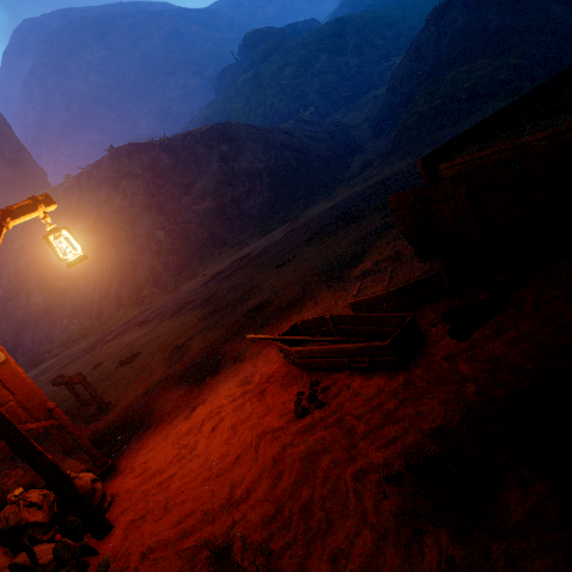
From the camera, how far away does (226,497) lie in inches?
125

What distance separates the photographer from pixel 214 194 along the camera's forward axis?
3173 centimetres

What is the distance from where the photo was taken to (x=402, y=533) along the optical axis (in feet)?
6.82

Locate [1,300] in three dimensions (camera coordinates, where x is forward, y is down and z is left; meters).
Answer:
(37.36, 1.54, 26.96)

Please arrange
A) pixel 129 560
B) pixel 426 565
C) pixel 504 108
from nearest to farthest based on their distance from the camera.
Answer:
1. pixel 426 565
2. pixel 129 560
3. pixel 504 108

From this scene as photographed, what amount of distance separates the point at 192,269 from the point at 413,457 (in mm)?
24622

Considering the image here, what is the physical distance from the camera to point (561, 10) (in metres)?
21.8

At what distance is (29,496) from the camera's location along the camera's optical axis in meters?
3.95

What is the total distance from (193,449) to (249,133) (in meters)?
34.3

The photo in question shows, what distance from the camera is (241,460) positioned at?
3618mm

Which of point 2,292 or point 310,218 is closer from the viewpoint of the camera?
point 310,218

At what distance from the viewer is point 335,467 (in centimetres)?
284

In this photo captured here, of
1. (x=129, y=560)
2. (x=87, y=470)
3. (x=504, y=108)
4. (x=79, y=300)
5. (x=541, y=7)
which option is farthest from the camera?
(x=79, y=300)

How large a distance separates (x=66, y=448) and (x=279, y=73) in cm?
6634

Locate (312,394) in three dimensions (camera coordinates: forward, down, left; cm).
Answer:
(390, 113, -29)

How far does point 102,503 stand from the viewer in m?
3.94

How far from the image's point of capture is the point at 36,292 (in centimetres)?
3566

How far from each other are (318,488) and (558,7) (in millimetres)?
29483

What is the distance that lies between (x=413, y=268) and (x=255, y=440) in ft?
9.03

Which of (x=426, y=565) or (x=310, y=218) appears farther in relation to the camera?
(x=310, y=218)

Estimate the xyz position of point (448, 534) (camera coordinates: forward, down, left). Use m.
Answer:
(1.93, 1.34, -0.88)

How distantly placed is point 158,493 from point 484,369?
336 cm

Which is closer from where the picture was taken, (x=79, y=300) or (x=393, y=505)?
(x=393, y=505)
